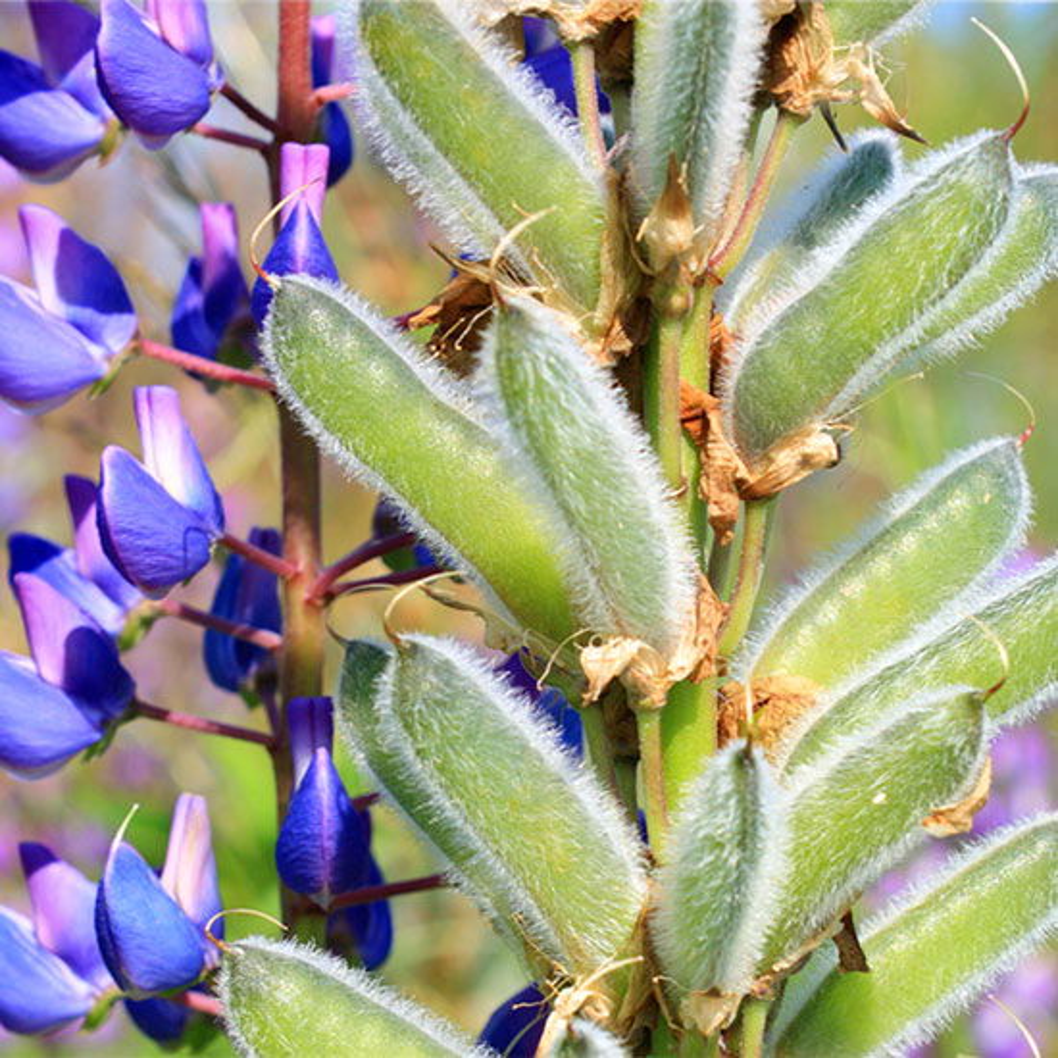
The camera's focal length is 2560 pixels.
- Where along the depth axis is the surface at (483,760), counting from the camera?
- 15.2 centimeters
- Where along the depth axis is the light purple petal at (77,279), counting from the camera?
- 21.0 centimeters
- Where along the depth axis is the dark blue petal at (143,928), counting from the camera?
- 18.8 centimeters
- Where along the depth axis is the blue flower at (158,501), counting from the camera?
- 19.8 centimeters
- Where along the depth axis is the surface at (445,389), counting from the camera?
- 16.0 centimeters
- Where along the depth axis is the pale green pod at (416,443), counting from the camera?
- 15.8 centimeters
